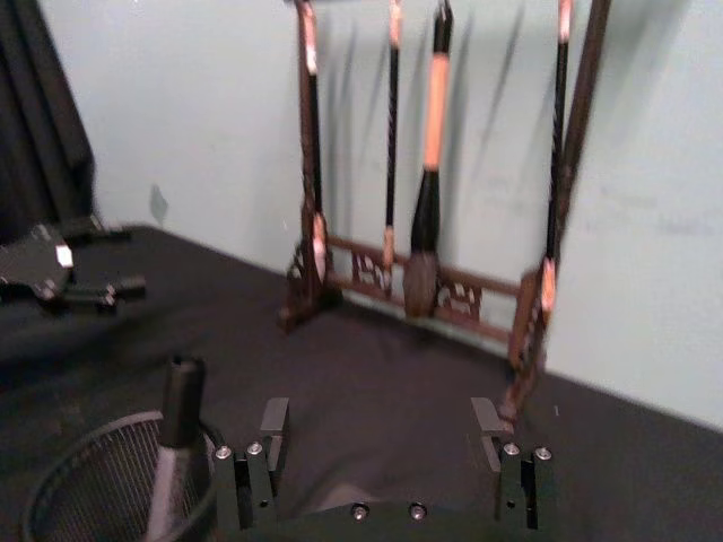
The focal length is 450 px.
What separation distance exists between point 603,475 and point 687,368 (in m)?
0.12

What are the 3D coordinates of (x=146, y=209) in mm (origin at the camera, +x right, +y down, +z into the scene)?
(-400, -117, 835)

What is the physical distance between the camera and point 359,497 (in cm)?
30.7

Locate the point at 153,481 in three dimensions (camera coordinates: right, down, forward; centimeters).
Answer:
(-12.0, 12.3, 25.7)

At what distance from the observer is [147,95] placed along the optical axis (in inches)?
27.88

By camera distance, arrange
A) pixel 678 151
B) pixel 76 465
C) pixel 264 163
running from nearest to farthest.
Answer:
pixel 76 465 < pixel 678 151 < pixel 264 163

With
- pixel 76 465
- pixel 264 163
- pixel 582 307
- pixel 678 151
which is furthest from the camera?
pixel 264 163

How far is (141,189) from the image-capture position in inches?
32.35

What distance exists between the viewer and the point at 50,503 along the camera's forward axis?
234mm

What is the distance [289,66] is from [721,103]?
1.340ft

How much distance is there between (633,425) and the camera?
0.36 m

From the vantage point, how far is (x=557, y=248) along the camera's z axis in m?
0.33

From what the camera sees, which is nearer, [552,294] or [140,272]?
[552,294]

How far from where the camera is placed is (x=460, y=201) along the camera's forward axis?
1.410ft

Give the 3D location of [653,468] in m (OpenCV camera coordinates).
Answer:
(0.217, 0.145, 0.324)

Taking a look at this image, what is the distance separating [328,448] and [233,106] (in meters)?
0.46

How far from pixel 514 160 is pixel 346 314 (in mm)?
257

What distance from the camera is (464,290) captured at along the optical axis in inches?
15.75

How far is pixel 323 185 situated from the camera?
1.763 ft

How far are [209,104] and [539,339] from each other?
52.9cm

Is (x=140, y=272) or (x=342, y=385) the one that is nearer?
(x=342, y=385)

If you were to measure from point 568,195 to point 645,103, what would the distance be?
0.279ft

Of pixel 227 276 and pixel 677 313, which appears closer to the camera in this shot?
pixel 677 313
